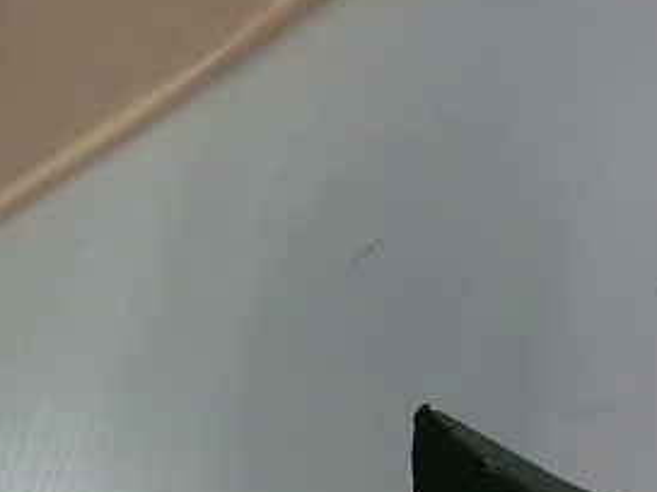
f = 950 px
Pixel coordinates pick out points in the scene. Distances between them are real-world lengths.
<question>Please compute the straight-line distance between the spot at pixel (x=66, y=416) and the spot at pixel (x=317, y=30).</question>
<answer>around 192 mm</answer>
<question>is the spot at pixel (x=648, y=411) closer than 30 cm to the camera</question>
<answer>no</answer>
